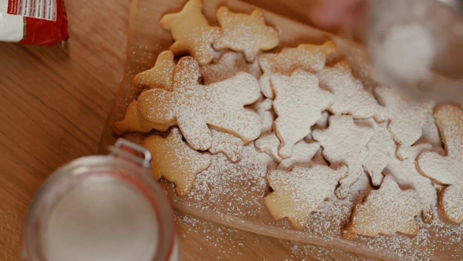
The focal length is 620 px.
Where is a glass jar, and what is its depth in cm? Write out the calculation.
Location: (102, 211)
Endpoints: (25, 223), (168, 202)
Apparent span = √((168 - 25)² + (223 - 202)²) = 145 px
True span ≈ 10.1 cm
Depth = focal length × true span / apparent span = 620 × 10.1 / 145 = 43.2 cm
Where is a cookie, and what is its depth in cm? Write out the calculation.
Location: (204, 105)
Endpoints: (139, 99), (258, 115)
Apparent span = √((258 - 139)² + (115 - 99)²) = 120 px
True span ≈ 10.0 cm
Depth = focal length × true span / apparent span = 620 × 10.0 / 120 = 51.7 cm
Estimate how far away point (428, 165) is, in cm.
53.0
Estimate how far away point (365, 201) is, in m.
0.524
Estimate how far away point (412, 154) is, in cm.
53.8
